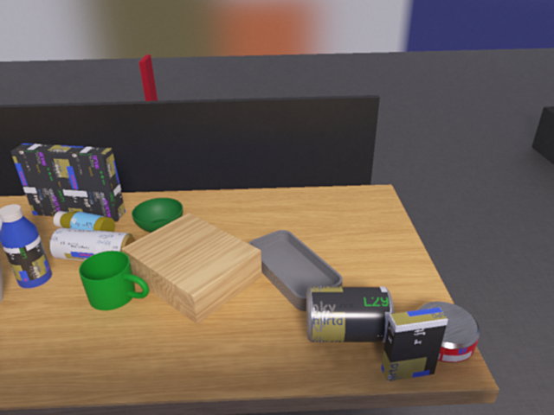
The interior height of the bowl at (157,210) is 0.04 m.
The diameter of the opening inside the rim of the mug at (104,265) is 0.07 m.
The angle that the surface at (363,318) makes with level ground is 54 degrees.
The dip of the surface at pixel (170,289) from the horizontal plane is 90 degrees.
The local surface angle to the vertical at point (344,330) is 9 degrees.
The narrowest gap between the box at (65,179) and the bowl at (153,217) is 0.04 m.
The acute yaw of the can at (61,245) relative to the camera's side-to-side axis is 9 degrees.
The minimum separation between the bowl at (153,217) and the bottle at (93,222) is 0.03 m.
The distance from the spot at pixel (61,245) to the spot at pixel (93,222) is 0.08 m.
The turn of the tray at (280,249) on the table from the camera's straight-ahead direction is 32 degrees.
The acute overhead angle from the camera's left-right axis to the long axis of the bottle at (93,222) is 20 degrees.
